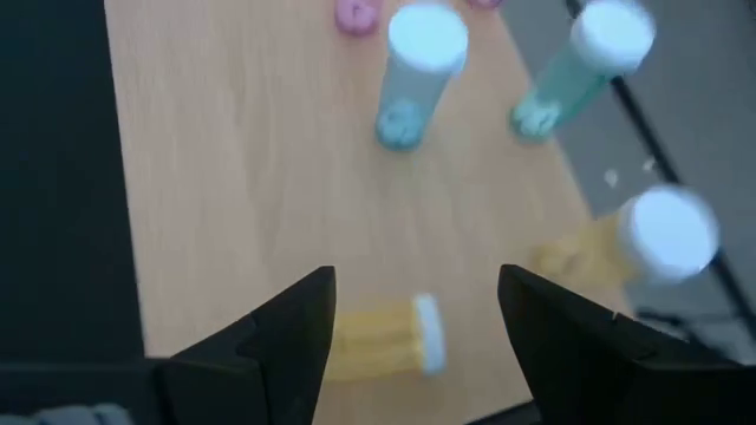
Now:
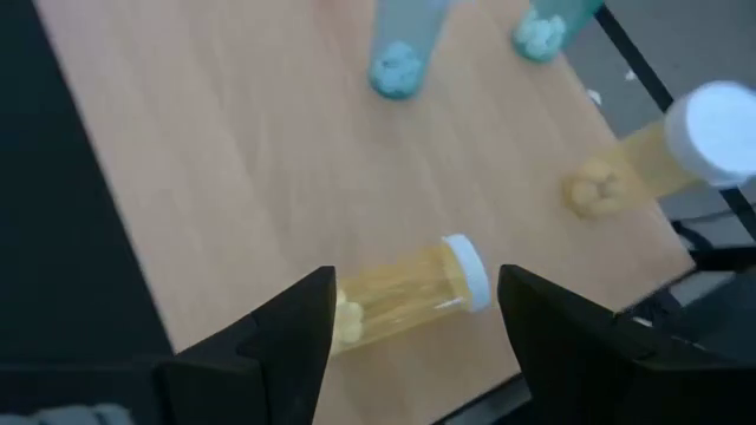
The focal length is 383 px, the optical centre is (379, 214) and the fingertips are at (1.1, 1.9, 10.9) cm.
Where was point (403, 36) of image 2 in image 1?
[408, 95]
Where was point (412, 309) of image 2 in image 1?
[377, 359]
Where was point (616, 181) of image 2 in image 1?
[584, 258]
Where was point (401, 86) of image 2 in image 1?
[401, 140]
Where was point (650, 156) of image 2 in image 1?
[609, 241]
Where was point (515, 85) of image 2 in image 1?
[507, 157]
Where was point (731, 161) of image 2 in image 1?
[673, 258]
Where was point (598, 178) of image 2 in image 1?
[568, 253]
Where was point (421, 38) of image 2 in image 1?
[424, 99]
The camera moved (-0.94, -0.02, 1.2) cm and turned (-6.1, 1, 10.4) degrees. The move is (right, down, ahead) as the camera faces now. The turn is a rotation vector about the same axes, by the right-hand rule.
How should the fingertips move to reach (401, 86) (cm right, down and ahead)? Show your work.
Same point in image 1: (401, 140)
Lens distortion: small
With the camera's turn undone = (401, 140) rotated by (6.1, -1, -10.4) degrees = (377, 95)
Parallax in x = 377 - 401 = -24 px
Pixels from centre = 377 - 379 = -2 px
Depth = (focal length * move right - pixels from centre * move ahead) / parallax = (383 * (-0.94) - (-2) * 1.2) / (-24) = (-360.02 - (-2.4)) / (-24) = -357.62 / (-24) = 14.9 cm
Right of the camera = (x - centre x) * depth / focal length = (401 - 379) * 14.9 / 383 = 0.9 cm
Down from the camera = (y - centre y) * depth / focal length = (86 - 214) * 14.9 / 383 = -5.0 cm
Offset = (right, down, depth) - fingertips = (0.9, -5.0, 14.9) - (1.1, 1.9, 10.9) = (-0.2, -6.9, 4.0) cm
Between the fingers? no
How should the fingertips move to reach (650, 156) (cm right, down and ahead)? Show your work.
Same point in image 1: (609, 241)
Lens distortion: small
With the camera's turn undone = (609, 241) rotated by (6.1, -1, -10.4) degrees = (598, 159)
Parallax in x = 598 - 650 = -52 px
Pixels from centre = 598 - 379 = 219 px
Depth = (focal length * move right - pixels from centre * move ahead) / parallax = (383 * (-0.94) - 219 * 1.2) / (-52) = (-360.02 - 262.8) / (-52) = -622.82 / (-52) = 12.0 cm
Right of the camera = (x - centre x) * depth / focal length = (650 - 379) * 12.0 / 383 = 8.5 cm
Down from the camera = (y - centre y) * depth / focal length = (156 - 214) * 12.0 / 383 = -1.8 cm
Offset = (right, down, depth) - fingertips = (8.5, -1.8, 12.0) - (1.1, 1.9, 10.9) = (7.4, -3.7, 1.1) cm
Between the fingers? no
